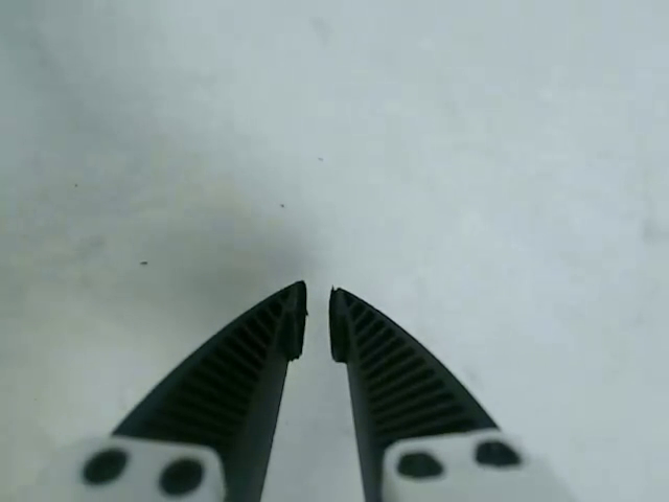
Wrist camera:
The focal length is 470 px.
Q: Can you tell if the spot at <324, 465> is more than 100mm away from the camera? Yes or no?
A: yes
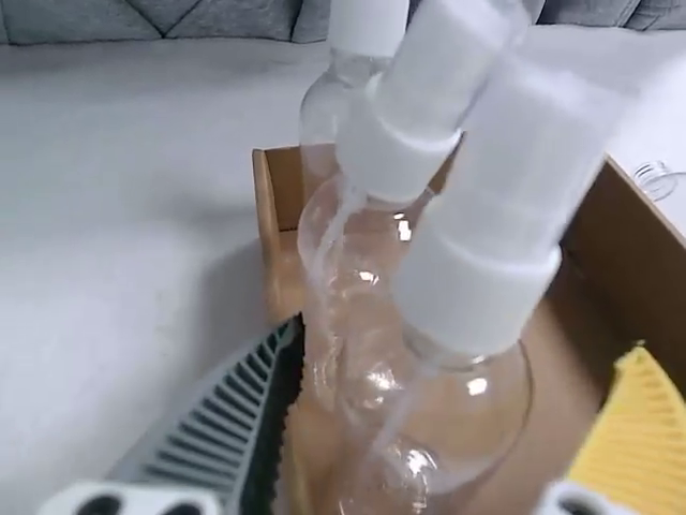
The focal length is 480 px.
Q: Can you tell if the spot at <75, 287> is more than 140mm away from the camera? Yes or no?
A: yes
